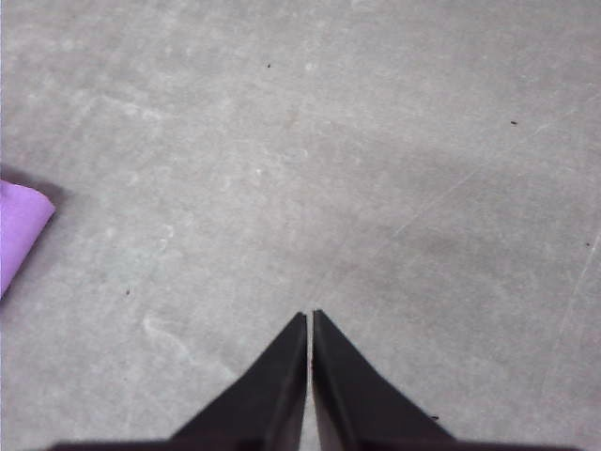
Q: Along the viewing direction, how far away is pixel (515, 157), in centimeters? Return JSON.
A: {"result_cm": 35.1}
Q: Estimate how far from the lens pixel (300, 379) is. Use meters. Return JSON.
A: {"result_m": 0.096}
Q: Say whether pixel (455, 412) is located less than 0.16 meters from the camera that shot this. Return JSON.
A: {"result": false}
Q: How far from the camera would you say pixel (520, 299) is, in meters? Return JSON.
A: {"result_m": 0.313}
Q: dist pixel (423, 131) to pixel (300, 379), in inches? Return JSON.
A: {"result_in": 12.3}
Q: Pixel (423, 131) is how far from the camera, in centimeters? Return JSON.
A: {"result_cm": 36.7}
